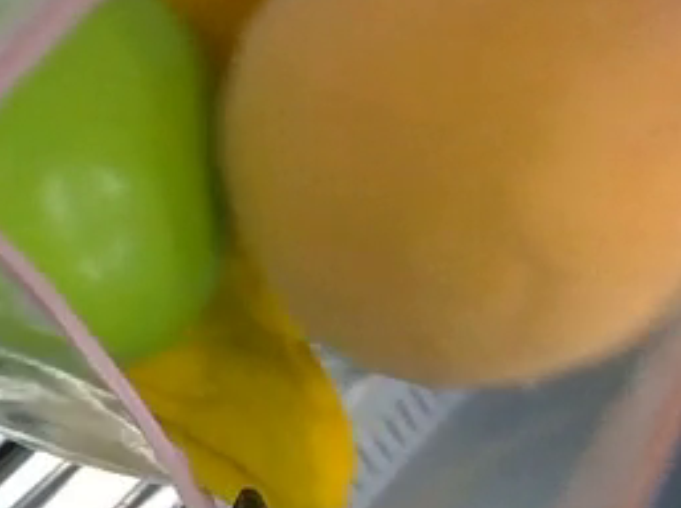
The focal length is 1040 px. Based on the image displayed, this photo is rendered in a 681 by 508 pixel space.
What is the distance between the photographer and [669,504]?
2.055 ft

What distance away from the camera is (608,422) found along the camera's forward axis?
1.976 feet

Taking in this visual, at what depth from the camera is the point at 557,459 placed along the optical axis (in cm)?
57.4

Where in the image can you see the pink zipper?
(17, 38)

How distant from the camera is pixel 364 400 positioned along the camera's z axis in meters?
0.497
